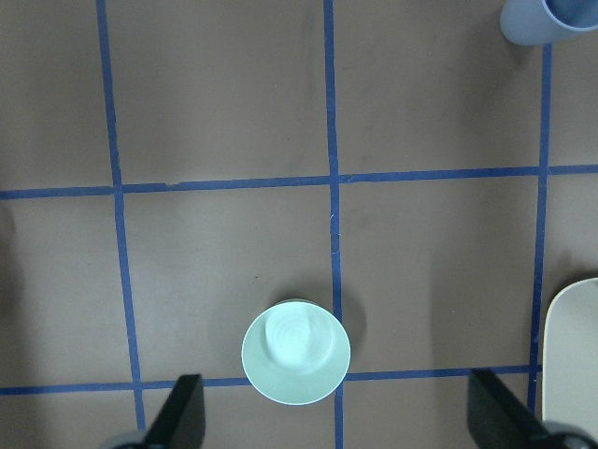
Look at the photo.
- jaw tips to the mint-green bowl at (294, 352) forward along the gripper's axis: 13.8 inches
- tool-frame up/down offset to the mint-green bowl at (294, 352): down by 5.2 inches
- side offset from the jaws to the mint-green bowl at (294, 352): left by 0.9 inches
